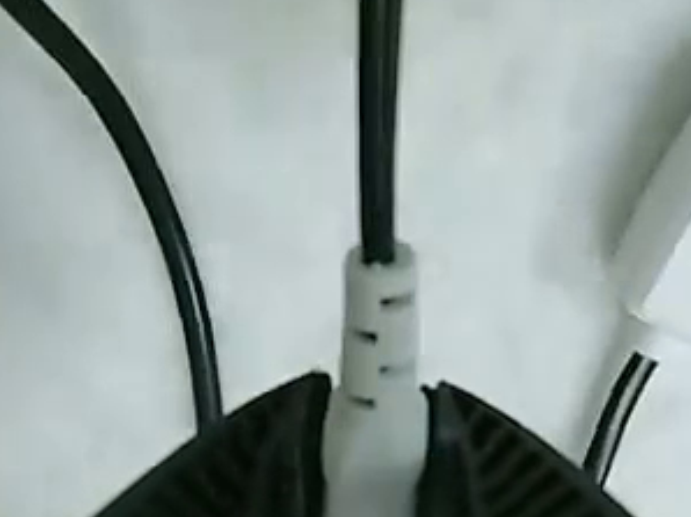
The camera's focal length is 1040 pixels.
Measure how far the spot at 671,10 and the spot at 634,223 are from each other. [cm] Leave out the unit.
3.9
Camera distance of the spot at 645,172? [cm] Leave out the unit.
19.2
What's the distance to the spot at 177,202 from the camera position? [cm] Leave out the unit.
19.7
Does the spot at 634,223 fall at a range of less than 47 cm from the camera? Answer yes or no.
Yes.
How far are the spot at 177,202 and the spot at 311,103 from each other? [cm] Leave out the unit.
3.1
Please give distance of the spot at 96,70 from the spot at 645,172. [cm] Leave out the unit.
9.9
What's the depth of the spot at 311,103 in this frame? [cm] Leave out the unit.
19.1
